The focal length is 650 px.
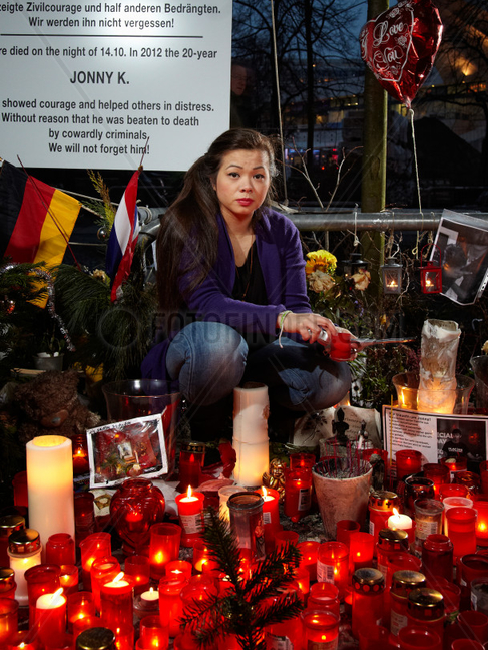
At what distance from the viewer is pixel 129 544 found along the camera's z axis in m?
1.81

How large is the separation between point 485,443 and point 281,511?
716 millimetres

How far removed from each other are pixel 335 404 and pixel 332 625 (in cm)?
120

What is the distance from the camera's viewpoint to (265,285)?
2586mm

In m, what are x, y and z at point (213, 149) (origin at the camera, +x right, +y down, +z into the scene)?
(-0.11, -0.66, 2.47)

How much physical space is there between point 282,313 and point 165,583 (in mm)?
1103

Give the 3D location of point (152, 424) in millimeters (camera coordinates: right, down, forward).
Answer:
(-314, 343, 2246)

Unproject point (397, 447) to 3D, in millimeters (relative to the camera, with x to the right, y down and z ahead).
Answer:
(536, 429, 2272)

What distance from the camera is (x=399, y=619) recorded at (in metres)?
1.39

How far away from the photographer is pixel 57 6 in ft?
10.0

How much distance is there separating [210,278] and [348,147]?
3738 mm

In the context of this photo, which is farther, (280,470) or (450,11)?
(450,11)

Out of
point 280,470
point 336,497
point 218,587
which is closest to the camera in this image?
point 218,587

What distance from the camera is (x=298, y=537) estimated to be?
176 centimetres

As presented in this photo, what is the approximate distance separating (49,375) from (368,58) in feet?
6.97

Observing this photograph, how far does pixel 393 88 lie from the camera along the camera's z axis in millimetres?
3106

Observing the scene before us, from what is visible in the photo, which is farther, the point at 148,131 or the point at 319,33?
the point at 319,33

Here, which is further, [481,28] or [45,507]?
[481,28]

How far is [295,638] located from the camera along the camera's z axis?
138 cm

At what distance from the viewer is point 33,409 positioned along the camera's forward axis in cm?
216

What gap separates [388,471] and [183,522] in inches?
28.3

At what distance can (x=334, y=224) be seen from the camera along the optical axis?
3178 mm

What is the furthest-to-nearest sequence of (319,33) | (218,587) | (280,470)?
(319,33), (280,470), (218,587)
